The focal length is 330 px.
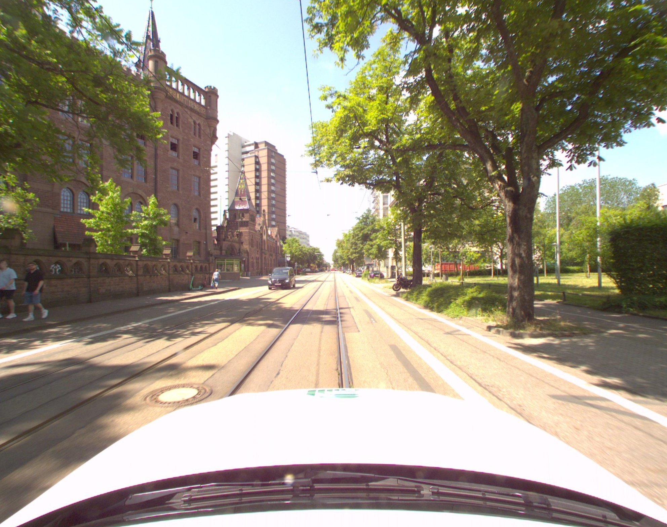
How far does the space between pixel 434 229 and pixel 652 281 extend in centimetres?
870

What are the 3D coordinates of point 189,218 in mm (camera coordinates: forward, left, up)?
(36485, 16285, 4982)

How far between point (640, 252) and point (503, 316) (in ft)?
18.8

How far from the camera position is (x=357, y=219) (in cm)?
5180

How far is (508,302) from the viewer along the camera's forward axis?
8.92m

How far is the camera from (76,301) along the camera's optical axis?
44.4 feet

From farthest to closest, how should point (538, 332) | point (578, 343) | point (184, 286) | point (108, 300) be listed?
point (184, 286)
point (108, 300)
point (538, 332)
point (578, 343)

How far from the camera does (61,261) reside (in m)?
12.9

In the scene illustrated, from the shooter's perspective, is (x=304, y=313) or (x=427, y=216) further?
(x=427, y=216)

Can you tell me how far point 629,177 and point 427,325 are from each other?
56.1 m

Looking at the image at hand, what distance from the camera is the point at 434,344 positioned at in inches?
261

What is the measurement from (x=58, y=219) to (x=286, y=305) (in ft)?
74.7

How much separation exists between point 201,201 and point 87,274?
1002 inches

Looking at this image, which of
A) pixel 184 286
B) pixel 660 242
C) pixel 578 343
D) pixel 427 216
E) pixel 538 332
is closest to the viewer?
pixel 578 343

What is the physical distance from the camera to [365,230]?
47.6 meters

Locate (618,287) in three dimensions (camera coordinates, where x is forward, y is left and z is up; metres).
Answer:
(11.25, -9.66, -0.81)

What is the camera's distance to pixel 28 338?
7.98m

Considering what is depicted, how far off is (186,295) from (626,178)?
59.1 m

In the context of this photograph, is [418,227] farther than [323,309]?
Yes

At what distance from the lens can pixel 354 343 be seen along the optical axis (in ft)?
21.9

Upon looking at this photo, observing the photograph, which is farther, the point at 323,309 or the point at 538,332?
the point at 323,309

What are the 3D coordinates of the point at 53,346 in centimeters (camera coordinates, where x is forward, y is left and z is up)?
(685, 599, -175)

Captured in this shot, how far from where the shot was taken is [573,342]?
23.2 feet
